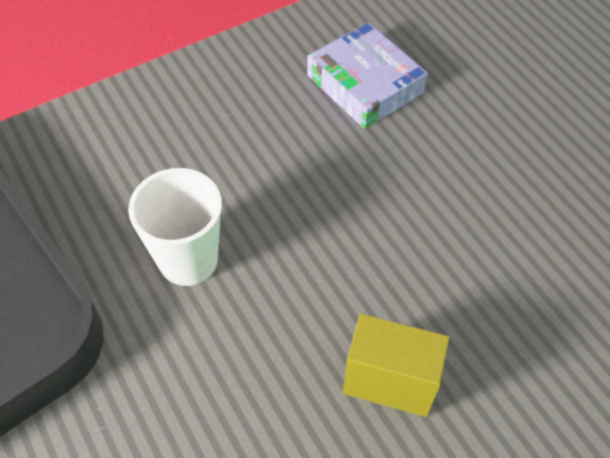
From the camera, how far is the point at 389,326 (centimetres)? 53.4 cm
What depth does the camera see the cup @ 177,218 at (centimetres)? 62.7 cm
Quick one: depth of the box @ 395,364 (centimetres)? 51.9 cm
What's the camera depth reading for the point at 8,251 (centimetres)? 64.0 cm
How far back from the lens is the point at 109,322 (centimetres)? 60.8 cm
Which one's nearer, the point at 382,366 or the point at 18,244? The point at 382,366
